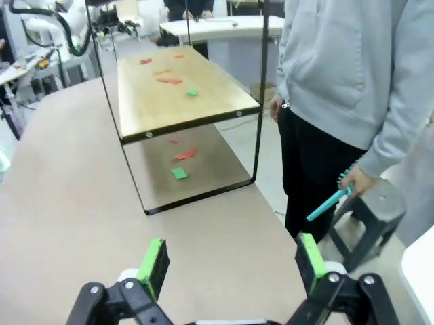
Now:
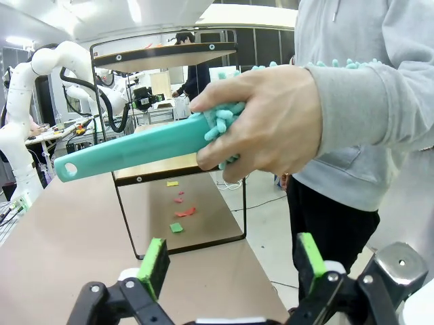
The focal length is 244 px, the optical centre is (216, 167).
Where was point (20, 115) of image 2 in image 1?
out of view
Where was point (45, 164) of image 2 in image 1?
[9, 105]
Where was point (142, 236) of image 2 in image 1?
[143, 185]
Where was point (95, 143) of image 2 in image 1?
[61, 75]
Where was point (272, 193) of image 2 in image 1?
hidden
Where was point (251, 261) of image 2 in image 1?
[265, 208]
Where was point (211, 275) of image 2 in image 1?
[228, 226]
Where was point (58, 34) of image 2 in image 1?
out of view
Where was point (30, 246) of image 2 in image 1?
[21, 218]
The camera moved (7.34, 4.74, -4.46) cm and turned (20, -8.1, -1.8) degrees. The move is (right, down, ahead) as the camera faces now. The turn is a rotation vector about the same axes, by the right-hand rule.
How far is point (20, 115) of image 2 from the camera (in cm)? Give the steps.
In image 1: out of view, so can't triangulate
Depth by eye ~ 73.8 cm
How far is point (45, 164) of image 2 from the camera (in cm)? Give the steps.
In image 1: (9, 105)
Lens distortion: too large to triangulate
Depth by eye ~ 242.1 cm
